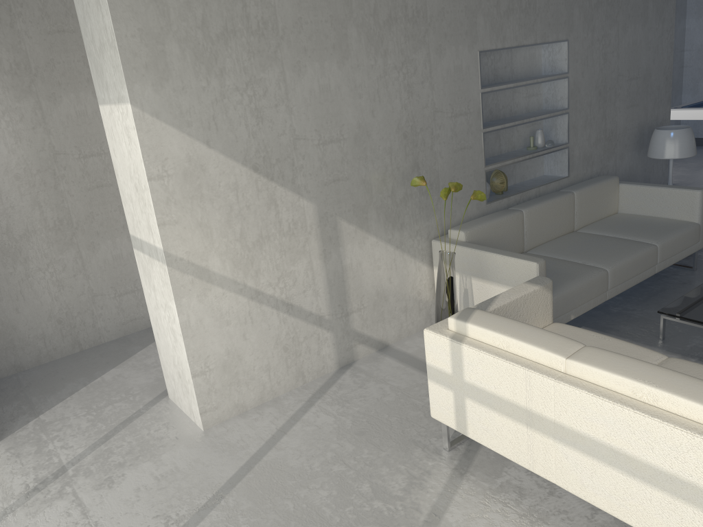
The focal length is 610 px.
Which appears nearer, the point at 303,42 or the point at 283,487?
the point at 283,487

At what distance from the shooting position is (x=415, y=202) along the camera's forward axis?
3.72 meters

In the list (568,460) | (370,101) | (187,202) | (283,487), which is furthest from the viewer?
(370,101)

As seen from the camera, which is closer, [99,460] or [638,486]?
[638,486]

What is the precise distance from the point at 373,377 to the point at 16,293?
241cm

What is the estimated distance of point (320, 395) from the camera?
3.33 meters

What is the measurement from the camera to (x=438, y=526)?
2.31m

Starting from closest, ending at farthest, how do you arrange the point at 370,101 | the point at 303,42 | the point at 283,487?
the point at 283,487
the point at 303,42
the point at 370,101

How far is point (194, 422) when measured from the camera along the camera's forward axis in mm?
3215

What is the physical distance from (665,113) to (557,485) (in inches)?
160

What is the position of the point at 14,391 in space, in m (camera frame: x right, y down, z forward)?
(-2.11, 0.80, 3.81)

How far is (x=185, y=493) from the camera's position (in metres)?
2.67

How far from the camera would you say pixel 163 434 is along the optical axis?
314 cm

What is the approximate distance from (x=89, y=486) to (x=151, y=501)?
36cm

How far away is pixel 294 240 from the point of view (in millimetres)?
3247

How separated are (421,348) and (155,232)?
174cm

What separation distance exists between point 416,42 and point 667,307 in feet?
6.80

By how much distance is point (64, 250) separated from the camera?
162 inches

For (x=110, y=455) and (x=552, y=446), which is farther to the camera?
(x=110, y=455)

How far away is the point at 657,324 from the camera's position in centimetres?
366

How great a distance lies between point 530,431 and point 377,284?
1575 millimetres

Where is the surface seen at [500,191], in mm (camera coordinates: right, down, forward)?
(1052, -508, 4309)

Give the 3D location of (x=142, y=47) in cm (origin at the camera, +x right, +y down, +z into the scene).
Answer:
(-89, -93, 260)
